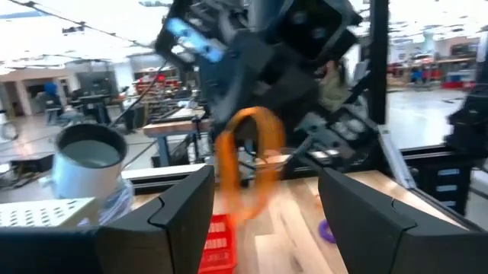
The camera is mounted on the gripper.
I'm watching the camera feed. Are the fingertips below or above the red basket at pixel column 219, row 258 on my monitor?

above

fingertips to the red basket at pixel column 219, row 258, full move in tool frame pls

1.9 inches left, 8.9 inches down, 7.0 inches forward

